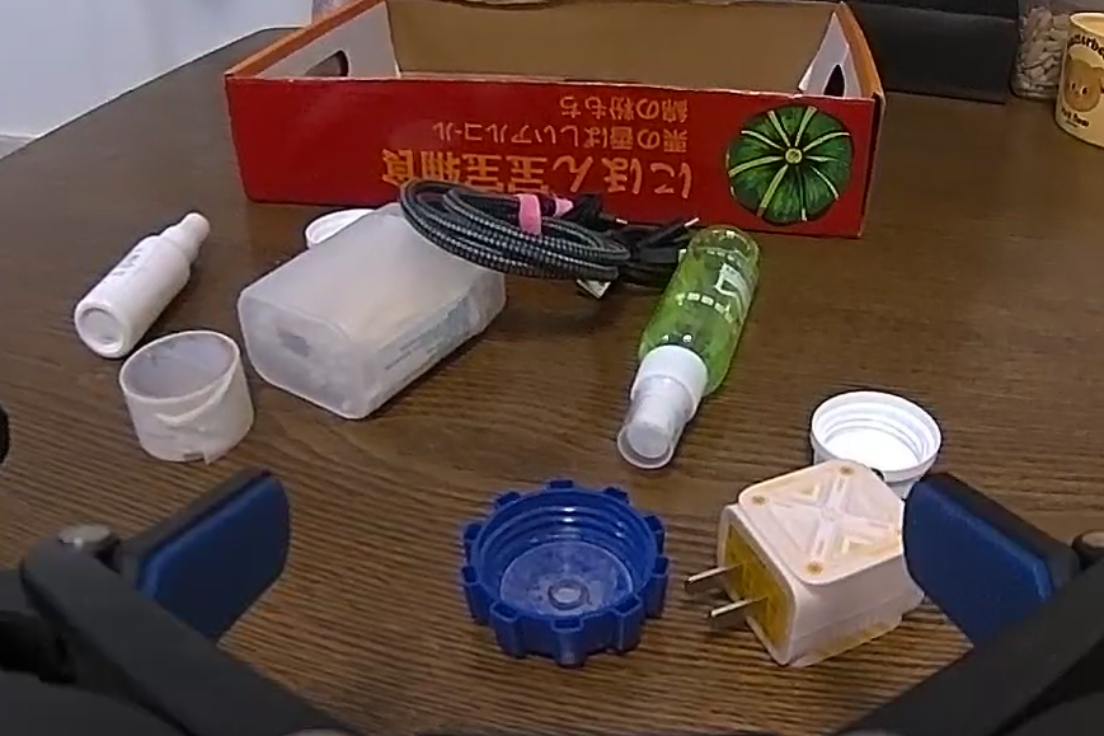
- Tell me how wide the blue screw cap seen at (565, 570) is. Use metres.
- 0.052 m
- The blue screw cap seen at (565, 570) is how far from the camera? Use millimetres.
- 239 mm
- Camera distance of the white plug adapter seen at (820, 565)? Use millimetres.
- 211 mm
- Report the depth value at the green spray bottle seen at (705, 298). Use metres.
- 0.330 m
